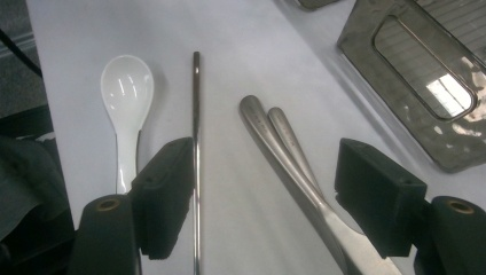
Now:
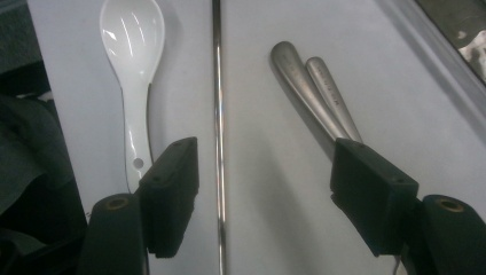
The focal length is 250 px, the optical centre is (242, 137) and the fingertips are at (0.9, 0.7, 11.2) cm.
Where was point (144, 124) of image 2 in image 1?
[134, 164]
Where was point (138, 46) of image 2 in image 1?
[131, 100]
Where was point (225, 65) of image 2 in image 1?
[202, 113]
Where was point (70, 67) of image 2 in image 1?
[72, 117]
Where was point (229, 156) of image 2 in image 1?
[204, 191]
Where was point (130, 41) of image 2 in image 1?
[125, 97]
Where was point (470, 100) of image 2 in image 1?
[398, 140]
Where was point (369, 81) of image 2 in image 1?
[319, 126]
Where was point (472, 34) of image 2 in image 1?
[395, 88]
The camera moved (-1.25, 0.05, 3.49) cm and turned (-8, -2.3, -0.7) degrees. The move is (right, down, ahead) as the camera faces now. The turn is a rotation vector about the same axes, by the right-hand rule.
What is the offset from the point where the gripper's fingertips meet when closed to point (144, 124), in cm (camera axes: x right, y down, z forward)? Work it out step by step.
Match in image 1: (134, 164)
Lens distortion: small
Without the rotation = (134, 164) rotated by (8, 2.3, 0.7) degrees = (146, 128)
Shift in y = 128 − 124 = 4 px, too small to triangulate
Estimated depth ≈ 14.9 cm
Right of the camera = (x − centre x) × depth / focal length = (144 − 242) × 14.9 / 250 = -5.8 cm
Down from the camera = (y − centre y) × depth / focal length = (124 − 137) × 14.9 / 250 = -0.8 cm
Offset = (right, down, depth) − fingertips = (-5.8, -0.8, 14.9) − (0.9, 0.7, 11.2) = (-6.7, -1.5, 3.7) cm
If I closed now, would that point be between the fingertips? no
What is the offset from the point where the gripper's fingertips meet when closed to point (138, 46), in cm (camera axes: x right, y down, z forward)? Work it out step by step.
Match in image 1: (131, 100)
Lens distortion: small
Without the rotation = (131, 100) rotated by (8, 2.3, 0.7) degrees = (140, 63)
Shift in y = 63 − 46 = 17 px
Pixels from centre = 63 − 137 = -74 px
Depth = (focal length × move down − pixels from centre × move ahead) / shift = (250 × 0.05 − (-74) × 3.49) / 17 = (12.5 − (-258.26)) / 17 = 270.76 / 17 = 15.9 cm
Right of the camera = (x − centre x) × depth / focal length = (138 − 242) × 15.9 / 250 = -6.6 cm
Down from the camera = (y − centre y) × depth / focal length = (46 − 137) × 15.9 / 250 = -5.8 cm
Offset = (right, down, depth) − fingertips = (-6.6, -5.8, 15.9) − (0.9, 0.7, 11.2) = (-7.5, -6.5, 4.7) cm
If I closed now, would that point be between the fingertips? no
